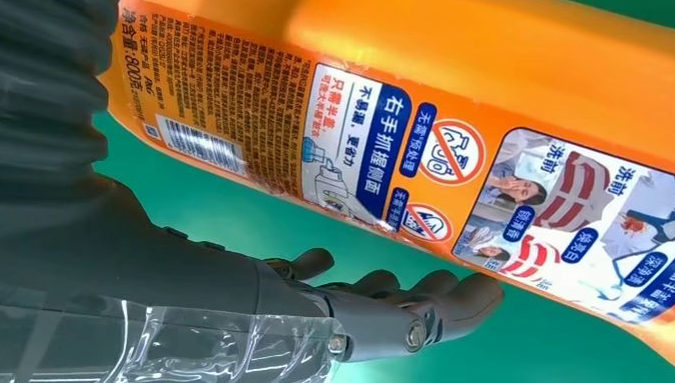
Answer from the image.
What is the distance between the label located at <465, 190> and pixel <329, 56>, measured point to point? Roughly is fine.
2 inches
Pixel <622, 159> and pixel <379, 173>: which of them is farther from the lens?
Pixel <379, 173>
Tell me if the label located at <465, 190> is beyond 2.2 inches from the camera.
Yes
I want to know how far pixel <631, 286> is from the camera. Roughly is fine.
4 inches
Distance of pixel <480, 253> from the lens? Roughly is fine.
5 inches
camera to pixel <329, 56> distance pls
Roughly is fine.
4 inches
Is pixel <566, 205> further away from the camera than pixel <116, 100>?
No
